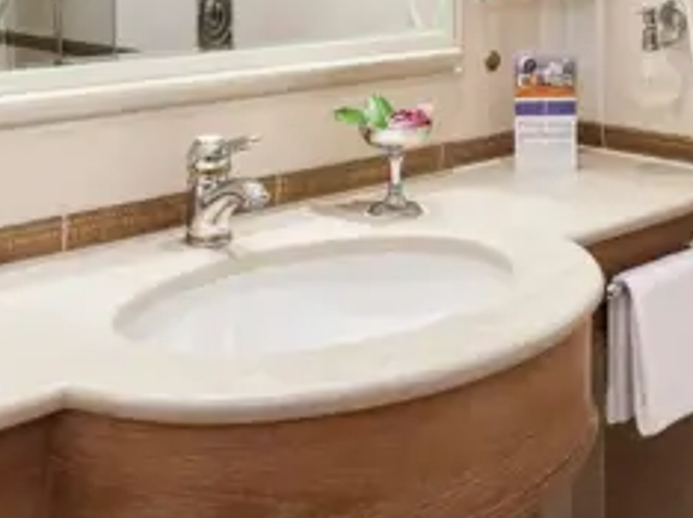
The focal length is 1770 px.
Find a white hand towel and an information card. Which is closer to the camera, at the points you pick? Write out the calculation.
White hand towel: at (667, 341), depth ≈ 219.9 cm
Information card: at (546, 113), depth ≈ 244.0 cm
Compare the depths: 219.9 < 244.0
Closer: white hand towel
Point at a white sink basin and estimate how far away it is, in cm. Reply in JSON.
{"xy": [318, 297], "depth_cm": 208.8}
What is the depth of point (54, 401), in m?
1.610
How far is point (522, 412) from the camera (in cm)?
177.1
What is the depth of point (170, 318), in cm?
193.9
